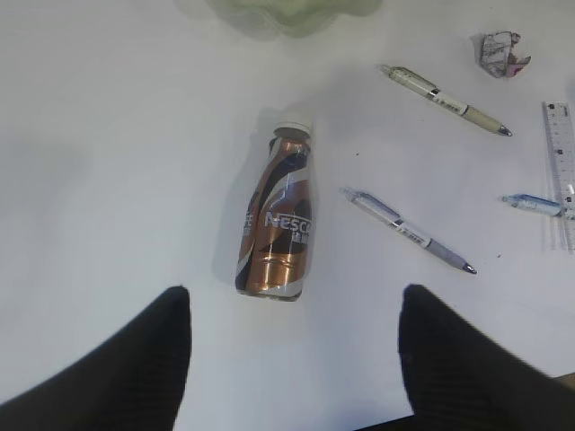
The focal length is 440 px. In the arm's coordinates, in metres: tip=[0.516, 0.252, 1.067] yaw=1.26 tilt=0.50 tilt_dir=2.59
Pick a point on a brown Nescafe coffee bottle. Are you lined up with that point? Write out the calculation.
Brown Nescafe coffee bottle: pixel (274, 250)
Spot straight below the gripper: (254, 274)
Gap right in the picture ≈ 0.015 m
Gap up in the picture ≈ 0.018 m
Picture right, in the arm's axes = (cos(yaw), sin(yaw)) = (cos(1.26), sin(1.26)) = (0.306, 0.952)
Picture up, in the arm's axes = (-sin(yaw), cos(yaw)) = (-0.952, 0.306)
Move = gap right × picture right + gap up × picture up = 0.015 × (0.306, 0.952) + 0.018 × (-0.952, 0.306) = (-0.013, 0.020) m
New position = tip + move = (0.516, 0.252) + (-0.013, 0.020) = (0.503, 0.272) m
Length of the move = √((-0.013)² + 0.020²) = 0.024 m
Lined up (within 0.02 m)? 0.024 ≥ 0.02, so no
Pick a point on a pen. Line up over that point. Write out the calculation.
Pen: pixel (402, 75)
Spot straight below the gripper: (254, 274)
Gap right in the picture ≈ 0.145 m
Gap up in the picture ≈ 0.194 m
Picture right, in the arm's axes = (cos(yaw), sin(yaw)) = (cos(1.26), sin(1.26)) = (0.306, 0.952)
Picture up, in the arm's axes = (-sin(yaw), cos(yaw)) = (-0.952, 0.306)
Move = gap right × picture right + gap up × picture up = 0.145 × (0.306, 0.952) + 0.194 × (-0.952, 0.306) = (-0.140, 0.197) m
New position = tip + move = (0.516, 0.252) + (-0.140, 0.197) = (0.376, 0.449) m
Length of the move = √((-0.140)² + 0.197²) = 0.242 m
Already lined up (within 0.02 m)? 0.242 ≥ 0.02, so no
